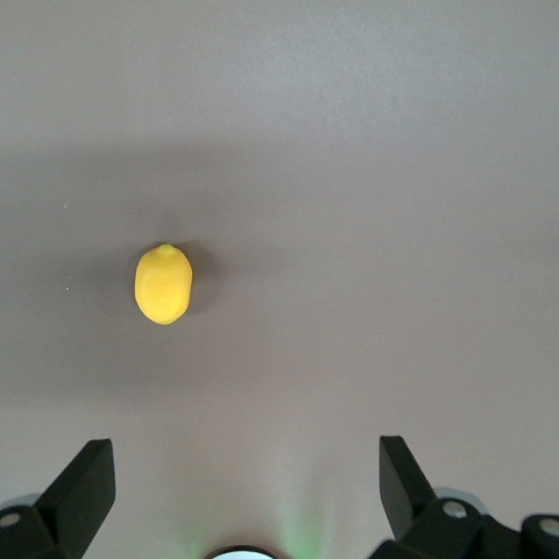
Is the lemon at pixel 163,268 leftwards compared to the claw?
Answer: yes
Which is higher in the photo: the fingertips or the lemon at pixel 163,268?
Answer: the lemon at pixel 163,268
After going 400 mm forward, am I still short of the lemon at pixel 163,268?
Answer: no
